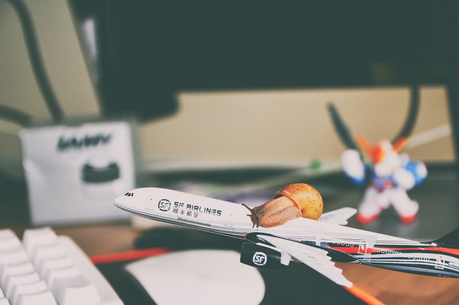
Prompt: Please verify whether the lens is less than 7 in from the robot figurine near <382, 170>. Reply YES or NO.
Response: NO

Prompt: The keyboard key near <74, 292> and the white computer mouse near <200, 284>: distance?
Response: approx. 2.2 in

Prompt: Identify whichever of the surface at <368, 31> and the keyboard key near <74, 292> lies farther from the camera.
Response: the surface at <368, 31>

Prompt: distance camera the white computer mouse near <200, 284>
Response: approx. 12.9 in

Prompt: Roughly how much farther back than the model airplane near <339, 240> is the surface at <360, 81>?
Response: approx. 7.8 in

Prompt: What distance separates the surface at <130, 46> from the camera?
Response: approx. 19.4 in

